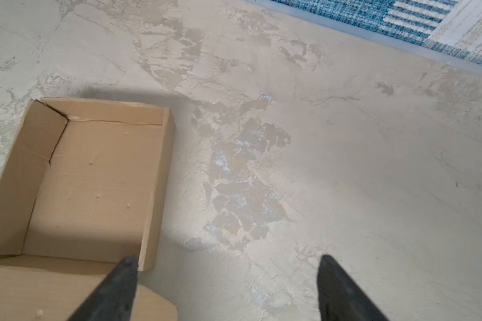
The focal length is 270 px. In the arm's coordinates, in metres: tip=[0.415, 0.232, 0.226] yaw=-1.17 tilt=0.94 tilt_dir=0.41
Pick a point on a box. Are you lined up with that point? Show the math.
Box: pixel (77, 205)
Going straight down, the gripper lands at: (225, 270)
Offset right in the image ≈ -0.169 m
Offset up in the image ≈ 0.062 m
Image right, in the arm's axes = (cos(yaw), sin(yaw)) = (cos(-1.17), sin(-1.17)) = (0.390, -0.921)
Image up, in the arm's axes = (-sin(yaw), cos(yaw)) = (0.921, 0.390)
Move = offset right × image right + offset up × image up = -0.169 × (0.390, -0.921) + 0.062 × (0.921, 0.390) = (-0.009, 0.180) m
Goal = tip + move = (0.415, 0.232) + (-0.009, 0.180) = (0.406, 0.412) m
Length of the move = √((-0.009)² + 0.180²) = 0.180 m
Lined up (within 0.02 m)? 0.180 ≥ 0.02, so no
